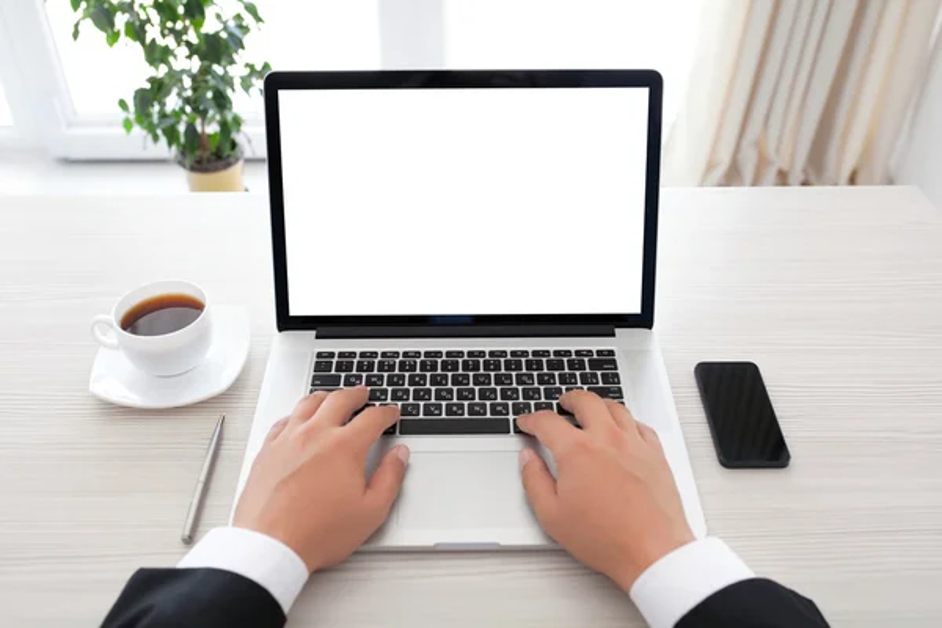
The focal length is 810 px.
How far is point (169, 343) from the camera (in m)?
0.81
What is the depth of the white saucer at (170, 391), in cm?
83.1
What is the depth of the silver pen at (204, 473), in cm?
72.5
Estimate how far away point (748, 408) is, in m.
0.80
